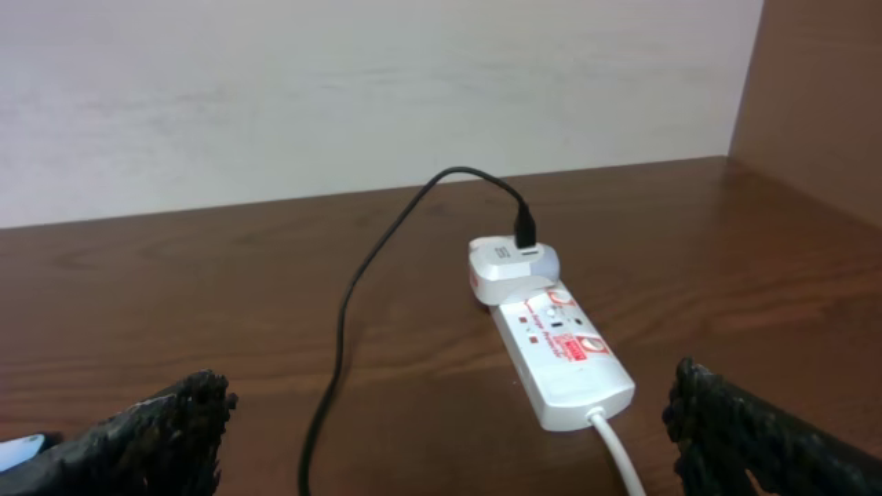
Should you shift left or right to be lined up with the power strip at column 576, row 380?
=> right
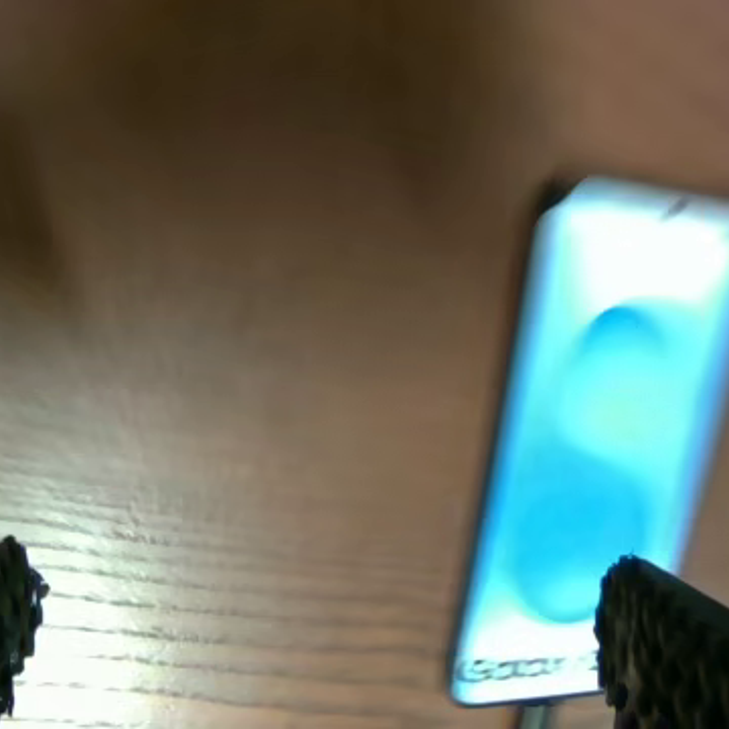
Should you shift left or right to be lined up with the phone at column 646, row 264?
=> right
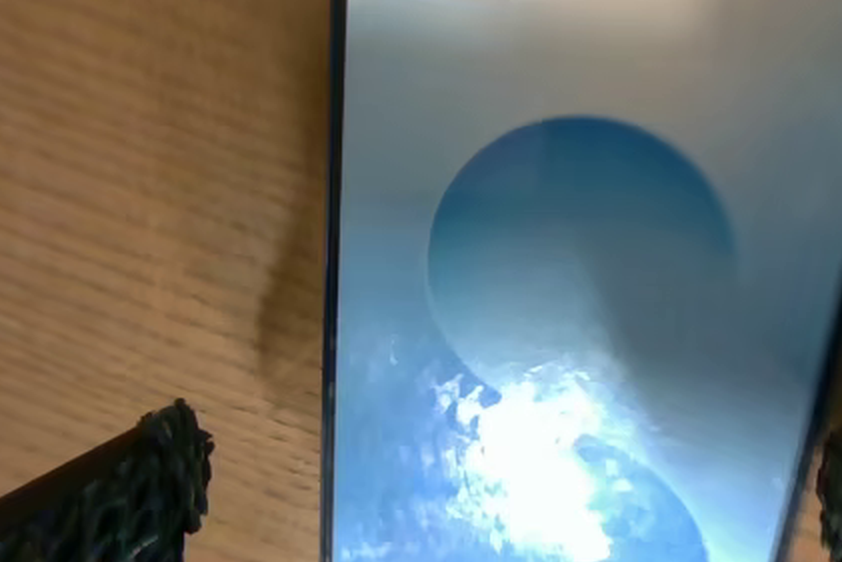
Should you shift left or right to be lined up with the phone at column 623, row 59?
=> right
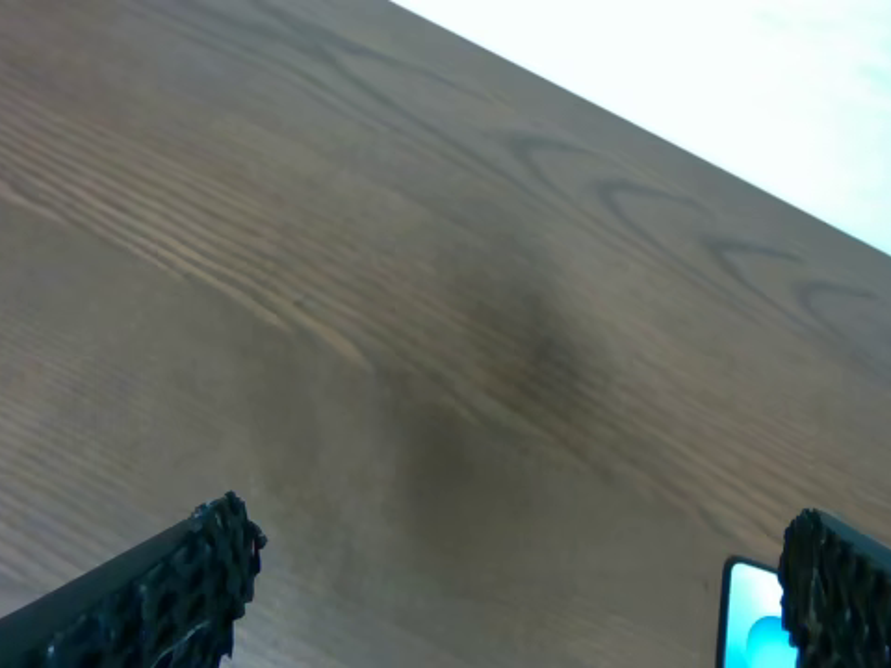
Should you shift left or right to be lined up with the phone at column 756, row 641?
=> right
